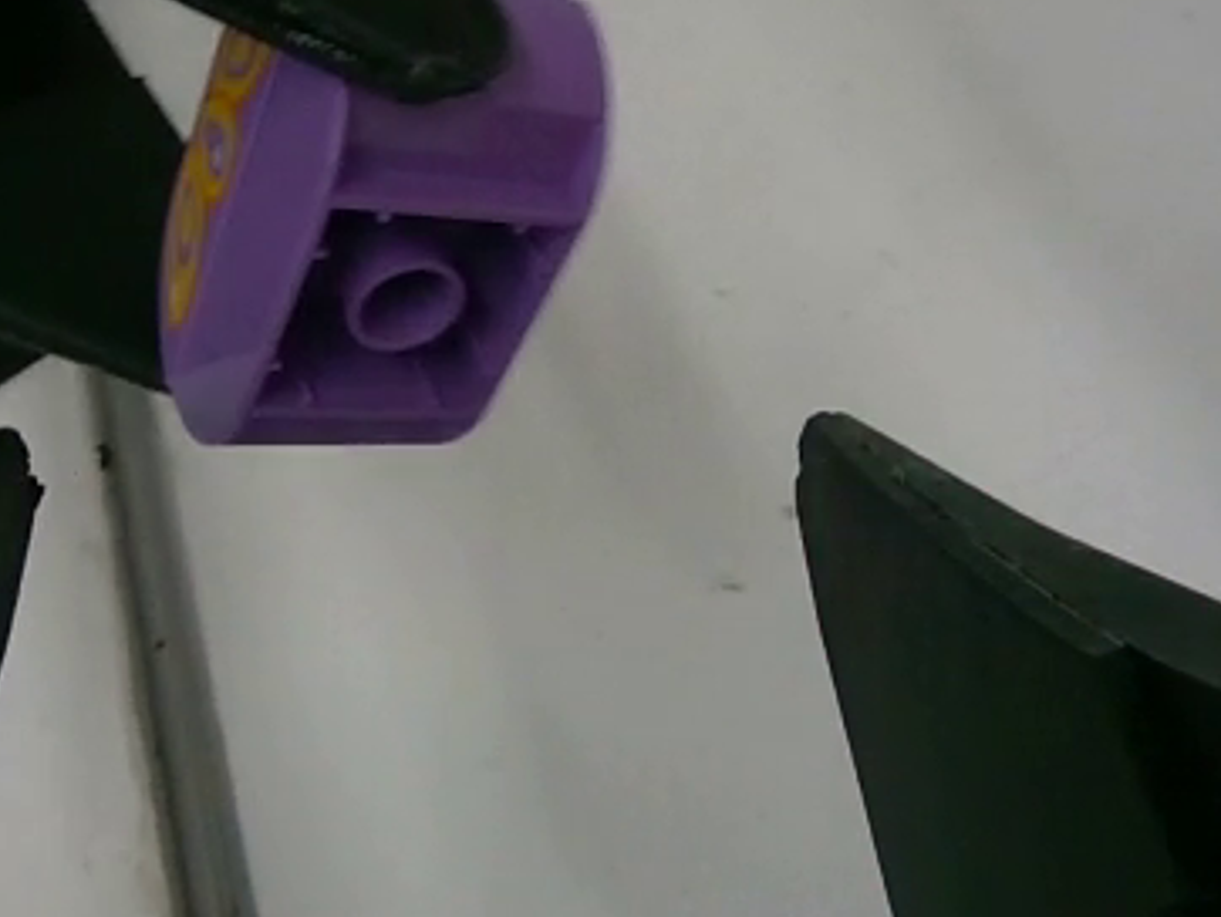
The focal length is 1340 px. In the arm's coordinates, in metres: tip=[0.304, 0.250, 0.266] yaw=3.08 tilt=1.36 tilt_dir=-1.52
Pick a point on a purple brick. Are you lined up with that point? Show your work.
Purple brick: at (365, 254)
Going straight down, the gripper lands at: (887, 717)
Error right in the image ≈ 0.005 m, ignoring height (the point only appears left of the landing spot because of the viewpoint)
Error up in the image ≈ 0.016 m
Image right, in the arm's axes = (cos(yaw), sin(yaw)) = (cos(3.08), sin(3.08)) = (-0.998, 0.062)
Image up, in the arm's axes = (-sin(yaw), cos(yaw)) = (-0.062, -0.998)
Move = error right · image right + error up · image up = 0.005 · (-0.998, 0.062) + 0.016 · (-0.062, -0.998) = (-0.006, -0.016) m
Target = tip + move = (0.304, 0.250) + (-0.006, -0.016) = (0.298, 0.234) m
Distance to move = √((-0.006)² + (-0.016)²) = 0.017 m
Lined up (within 0.02 m)? 0.017 < 0.02, so yes
